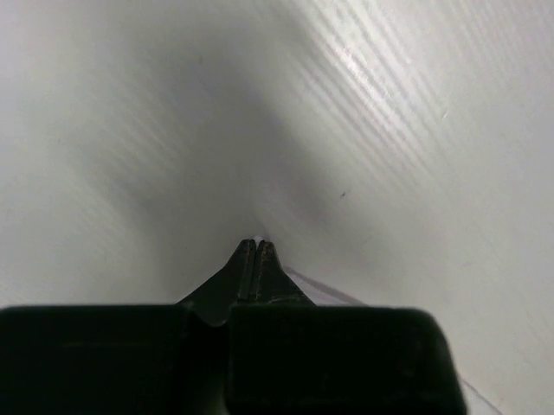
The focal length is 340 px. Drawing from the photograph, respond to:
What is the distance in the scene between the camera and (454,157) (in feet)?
0.44

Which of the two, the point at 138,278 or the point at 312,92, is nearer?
the point at 312,92

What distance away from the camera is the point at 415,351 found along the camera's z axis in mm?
32

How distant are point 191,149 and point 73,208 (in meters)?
0.06

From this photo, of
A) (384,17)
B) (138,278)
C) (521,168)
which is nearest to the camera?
(384,17)

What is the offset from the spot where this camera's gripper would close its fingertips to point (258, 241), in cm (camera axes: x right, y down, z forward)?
(0.0, -0.3, 0.1)

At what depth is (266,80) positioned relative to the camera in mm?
122

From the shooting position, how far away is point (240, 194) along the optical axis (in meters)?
0.14

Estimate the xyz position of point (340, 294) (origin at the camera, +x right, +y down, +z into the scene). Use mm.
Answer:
(34, 40, 163)

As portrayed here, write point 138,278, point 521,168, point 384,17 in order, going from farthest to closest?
point 138,278
point 521,168
point 384,17

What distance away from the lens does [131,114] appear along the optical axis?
127mm

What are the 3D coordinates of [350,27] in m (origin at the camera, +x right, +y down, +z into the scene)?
(0.027, -0.062, 0.114)

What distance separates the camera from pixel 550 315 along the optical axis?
168 millimetres

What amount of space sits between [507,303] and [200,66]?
0.18 m

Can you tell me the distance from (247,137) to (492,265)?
0.13m

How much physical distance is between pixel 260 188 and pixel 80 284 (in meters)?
0.10

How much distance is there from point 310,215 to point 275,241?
0.02 m

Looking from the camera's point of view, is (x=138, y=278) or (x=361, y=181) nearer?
(x=361, y=181)

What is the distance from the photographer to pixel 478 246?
0.495ft

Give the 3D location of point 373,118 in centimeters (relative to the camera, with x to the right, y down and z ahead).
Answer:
(3.9, -3.5, 12.7)

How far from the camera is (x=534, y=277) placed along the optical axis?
0.518ft

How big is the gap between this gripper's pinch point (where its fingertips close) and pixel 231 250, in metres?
0.01

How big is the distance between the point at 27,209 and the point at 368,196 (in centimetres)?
14.5

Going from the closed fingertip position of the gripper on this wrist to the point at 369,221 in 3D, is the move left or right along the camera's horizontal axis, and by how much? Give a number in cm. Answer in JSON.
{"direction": "right", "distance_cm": 4.8}

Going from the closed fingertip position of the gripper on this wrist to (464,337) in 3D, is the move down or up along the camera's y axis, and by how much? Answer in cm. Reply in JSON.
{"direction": "down", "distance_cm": 4.9}

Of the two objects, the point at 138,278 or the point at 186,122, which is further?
the point at 138,278

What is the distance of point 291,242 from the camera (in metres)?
0.15
